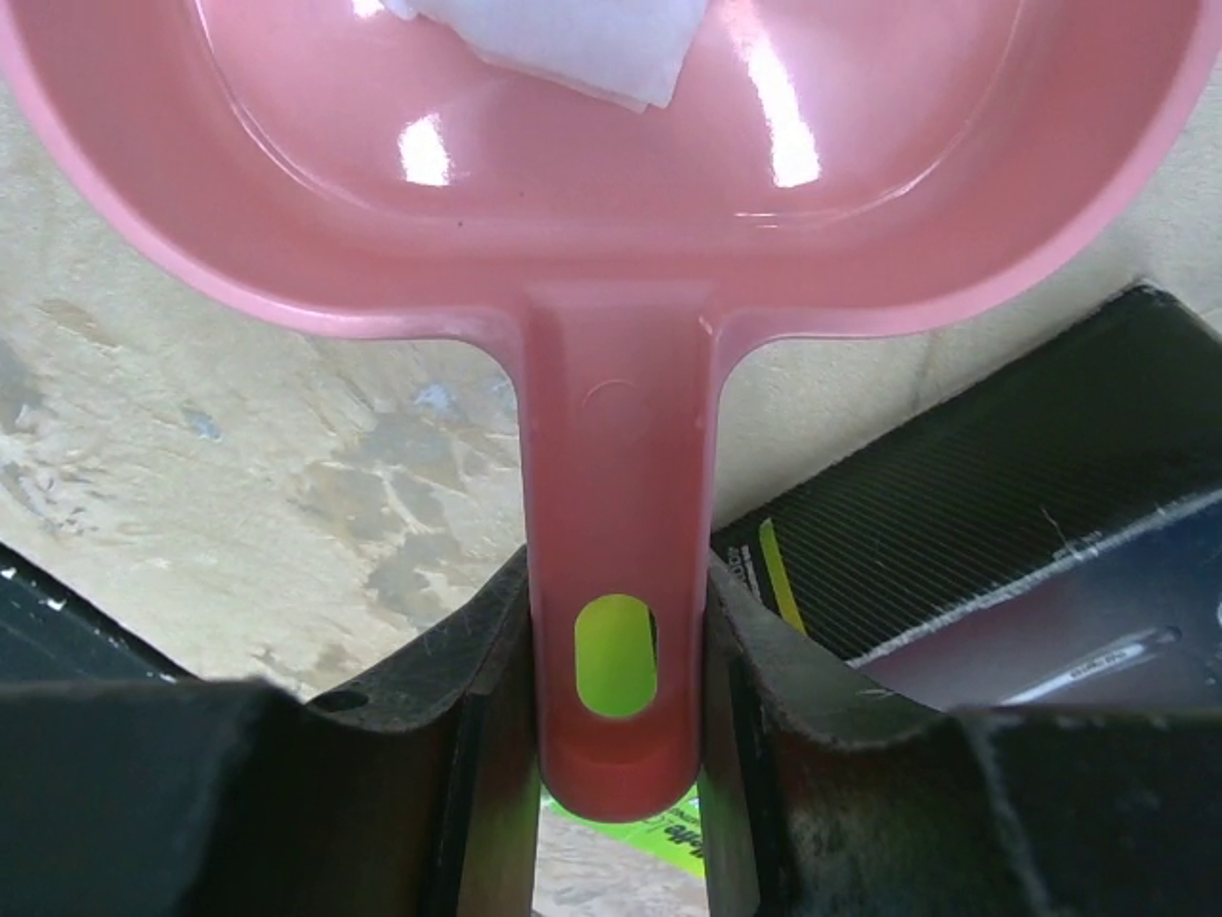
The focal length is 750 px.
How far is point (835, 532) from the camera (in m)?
0.175
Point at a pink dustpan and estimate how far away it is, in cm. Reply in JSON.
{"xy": [863, 167], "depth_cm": 12.1}
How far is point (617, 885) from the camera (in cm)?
37.2
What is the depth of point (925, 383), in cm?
17.6
